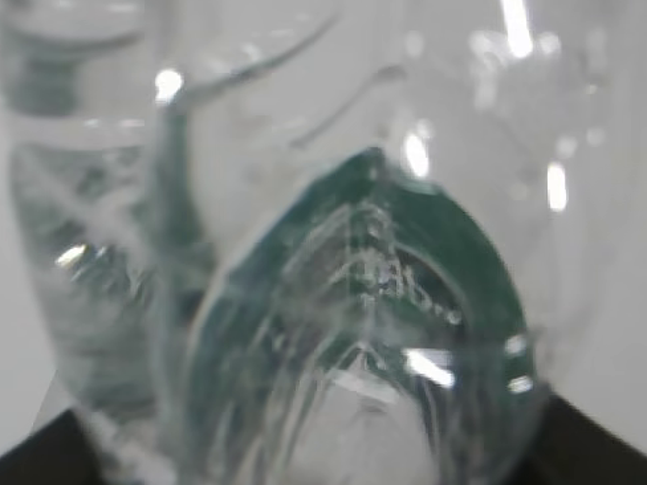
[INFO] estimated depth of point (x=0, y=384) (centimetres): 53
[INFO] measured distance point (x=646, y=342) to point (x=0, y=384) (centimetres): 46
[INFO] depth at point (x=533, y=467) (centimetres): 7
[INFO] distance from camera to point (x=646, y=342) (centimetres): 34
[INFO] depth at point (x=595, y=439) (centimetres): 8
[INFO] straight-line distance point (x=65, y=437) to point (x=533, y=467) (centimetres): 5
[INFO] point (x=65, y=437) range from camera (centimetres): 8
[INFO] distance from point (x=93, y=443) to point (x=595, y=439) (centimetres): 6
